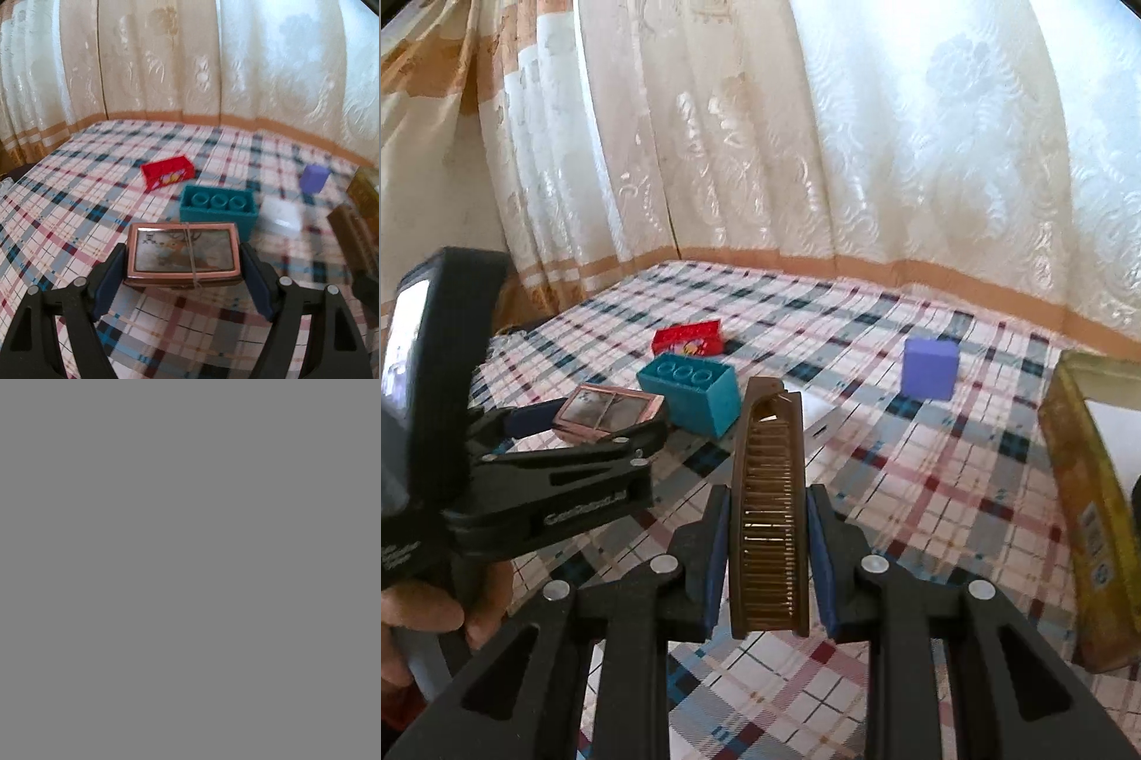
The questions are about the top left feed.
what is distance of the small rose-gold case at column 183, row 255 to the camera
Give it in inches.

Close to 4.0 in.

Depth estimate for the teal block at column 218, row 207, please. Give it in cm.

That's 14.4 cm.

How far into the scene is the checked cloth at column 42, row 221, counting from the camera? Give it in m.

0.171 m from the camera.

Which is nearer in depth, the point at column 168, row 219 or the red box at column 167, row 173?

The point at column 168, row 219 is closer.

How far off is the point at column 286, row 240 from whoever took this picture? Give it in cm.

I'd estimate 16.0 cm.

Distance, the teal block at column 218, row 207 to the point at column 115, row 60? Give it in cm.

42.5 cm or so.

